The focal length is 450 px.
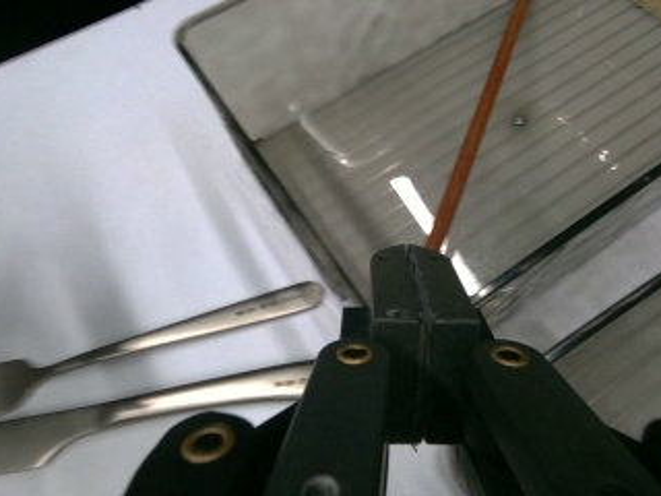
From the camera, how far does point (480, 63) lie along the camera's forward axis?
247mm

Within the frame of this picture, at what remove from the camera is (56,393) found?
0.668ft

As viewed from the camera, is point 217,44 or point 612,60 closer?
point 217,44

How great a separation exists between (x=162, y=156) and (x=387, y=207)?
130mm

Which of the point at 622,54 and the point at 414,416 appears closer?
the point at 414,416

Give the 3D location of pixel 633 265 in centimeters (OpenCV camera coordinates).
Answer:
(13.1, 0.8, 18.5)

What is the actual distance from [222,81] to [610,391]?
8.24 inches

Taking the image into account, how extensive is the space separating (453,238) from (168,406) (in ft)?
0.468

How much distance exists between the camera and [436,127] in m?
0.233

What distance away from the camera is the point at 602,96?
0.225 meters

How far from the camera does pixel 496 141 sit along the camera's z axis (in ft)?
0.732

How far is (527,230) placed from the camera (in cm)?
20.0

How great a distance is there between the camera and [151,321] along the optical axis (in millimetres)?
212

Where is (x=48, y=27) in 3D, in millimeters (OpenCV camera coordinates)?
(-198, -155, 329)

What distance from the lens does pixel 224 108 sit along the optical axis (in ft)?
0.527

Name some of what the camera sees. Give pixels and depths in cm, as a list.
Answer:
- brown chopstick (471, 133): 22.8 cm
- fork (180, 331): 20.5 cm
- knife (131, 408): 19.2 cm

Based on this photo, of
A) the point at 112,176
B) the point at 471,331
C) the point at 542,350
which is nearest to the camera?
the point at 471,331

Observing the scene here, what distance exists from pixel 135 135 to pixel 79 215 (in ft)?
0.182
